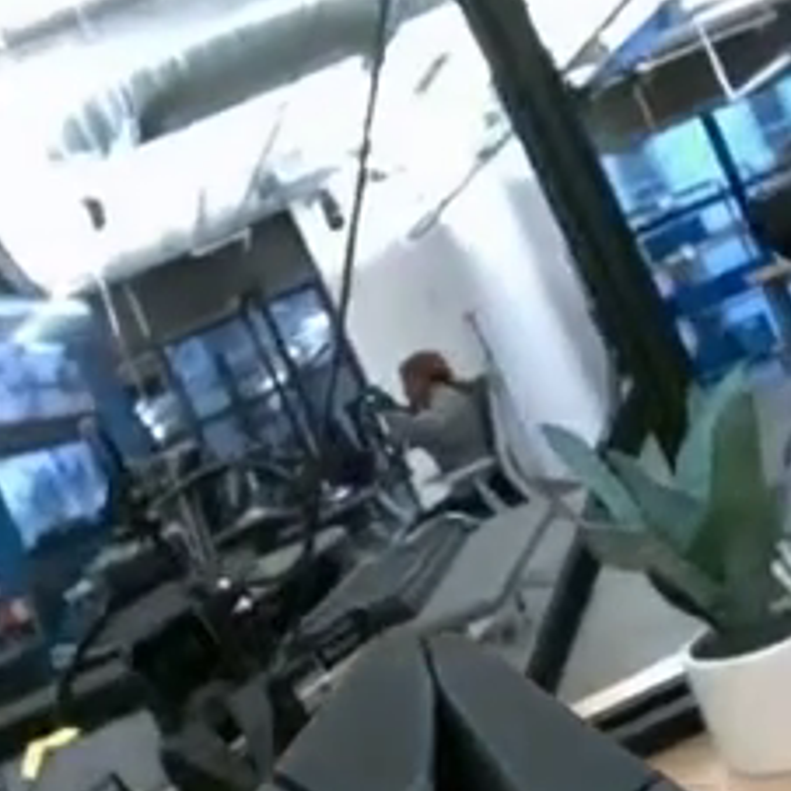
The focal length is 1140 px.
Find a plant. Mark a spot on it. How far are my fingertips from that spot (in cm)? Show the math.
Where the fingertips would meet: at (415, 673), depth ≈ 11.0 cm
Plant: at (694, 530), depth ≈ 67.4 cm
Forward = object depth - fingertip depth = 67.4 - 11.0 = 56.4 cm
Right of the fingertips ≈ 21.9 cm
Down from the fingertips ≈ 1.4 cm
Straight-line distance = √(forward² + right² + down²) = √(56.4² + 21.9² + 1.4²) = 60.5 cm
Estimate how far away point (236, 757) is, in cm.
54.7
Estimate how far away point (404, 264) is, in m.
4.87
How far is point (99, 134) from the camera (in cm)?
492.4
